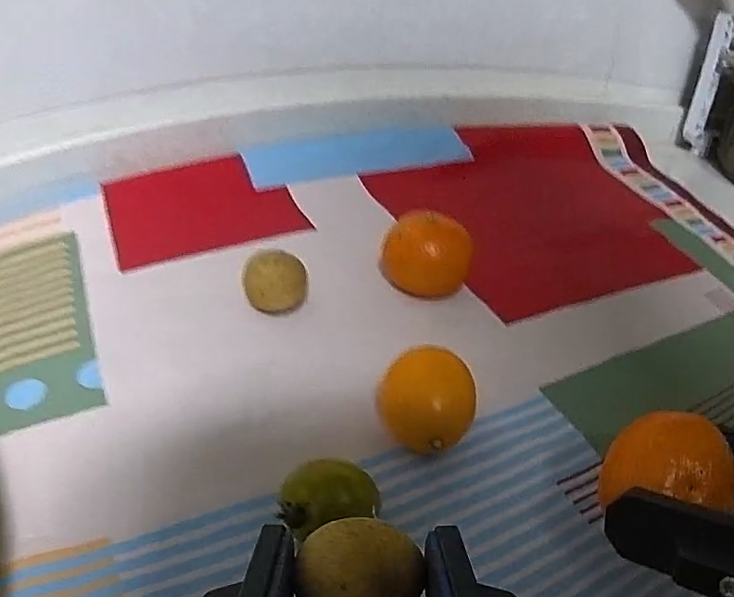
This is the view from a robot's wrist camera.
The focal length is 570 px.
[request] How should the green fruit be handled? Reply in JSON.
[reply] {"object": "green fruit", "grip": "gentle", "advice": "Close the jaws slowly and avoid squeezing, so the skin isn't bruised."}
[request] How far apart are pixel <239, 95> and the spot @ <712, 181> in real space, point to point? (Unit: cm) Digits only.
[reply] 44.9
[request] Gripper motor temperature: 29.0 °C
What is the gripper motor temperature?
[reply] 29.0 °C
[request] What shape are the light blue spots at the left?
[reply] The light blue spots at the left are round.
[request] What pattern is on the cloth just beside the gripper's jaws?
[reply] It has blue and whitish stripes.
